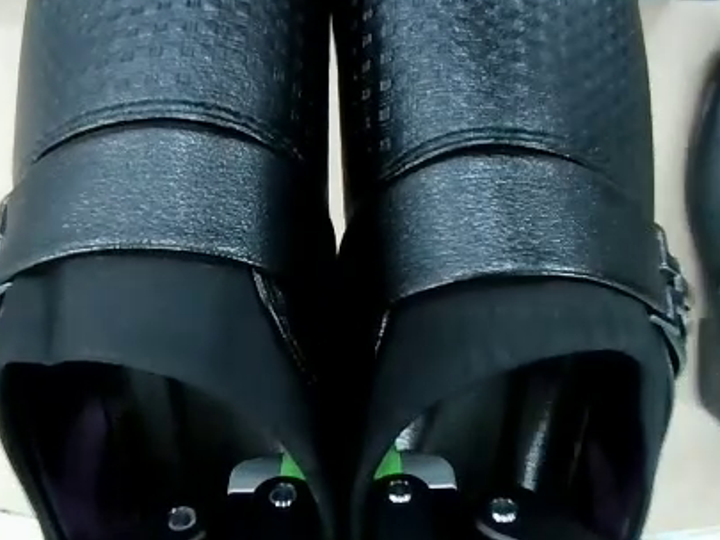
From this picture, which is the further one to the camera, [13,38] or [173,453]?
[13,38]

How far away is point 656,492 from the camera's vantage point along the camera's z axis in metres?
0.42

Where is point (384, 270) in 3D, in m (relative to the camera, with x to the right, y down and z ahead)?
(0.005, 0.000, 0.116)

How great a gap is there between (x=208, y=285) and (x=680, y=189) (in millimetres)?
387

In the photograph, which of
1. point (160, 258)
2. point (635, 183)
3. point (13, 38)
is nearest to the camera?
point (160, 258)

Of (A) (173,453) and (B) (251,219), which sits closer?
(B) (251,219)

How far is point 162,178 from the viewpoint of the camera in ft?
0.35

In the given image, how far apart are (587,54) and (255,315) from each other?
3.33 inches

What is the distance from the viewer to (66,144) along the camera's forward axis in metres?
0.11

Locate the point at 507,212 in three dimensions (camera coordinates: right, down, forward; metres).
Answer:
(0.026, -0.010, 0.109)

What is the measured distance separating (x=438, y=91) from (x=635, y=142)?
45 mm

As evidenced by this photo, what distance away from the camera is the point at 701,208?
382 millimetres

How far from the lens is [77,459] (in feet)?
0.39

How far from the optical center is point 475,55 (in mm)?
120

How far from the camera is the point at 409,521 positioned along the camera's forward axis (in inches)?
3.87

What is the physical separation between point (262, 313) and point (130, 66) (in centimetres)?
5.4

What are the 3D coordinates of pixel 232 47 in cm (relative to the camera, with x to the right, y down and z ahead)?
(-2.5, -4.3, 11.7)

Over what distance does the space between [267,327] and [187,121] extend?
0.04 m

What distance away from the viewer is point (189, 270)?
10.2 cm

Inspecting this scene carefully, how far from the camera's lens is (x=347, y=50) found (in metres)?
0.14

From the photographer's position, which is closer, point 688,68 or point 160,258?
point 160,258

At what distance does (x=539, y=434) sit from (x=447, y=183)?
60mm

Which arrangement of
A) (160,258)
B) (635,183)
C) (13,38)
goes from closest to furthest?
1. (160,258)
2. (635,183)
3. (13,38)
